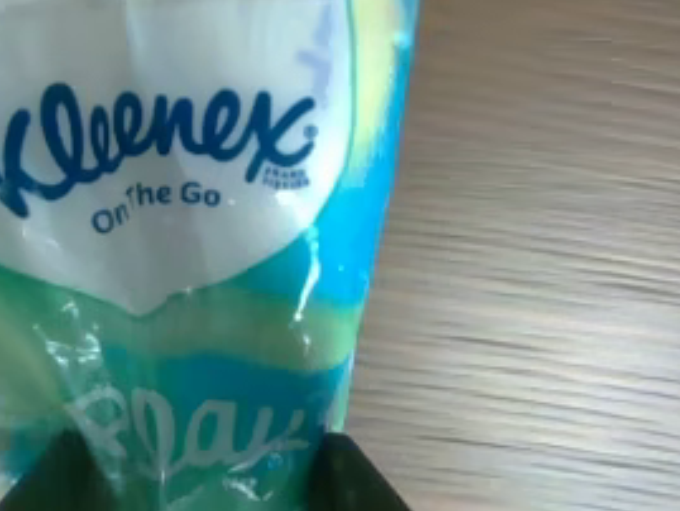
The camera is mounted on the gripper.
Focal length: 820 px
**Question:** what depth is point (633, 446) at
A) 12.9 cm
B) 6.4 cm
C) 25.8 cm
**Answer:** A

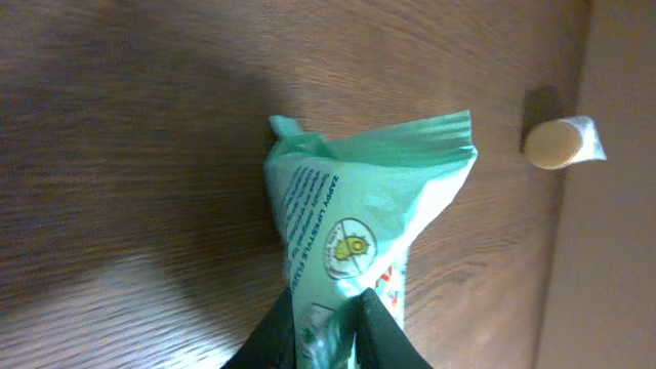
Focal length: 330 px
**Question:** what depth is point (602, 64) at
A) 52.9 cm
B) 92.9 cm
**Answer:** A

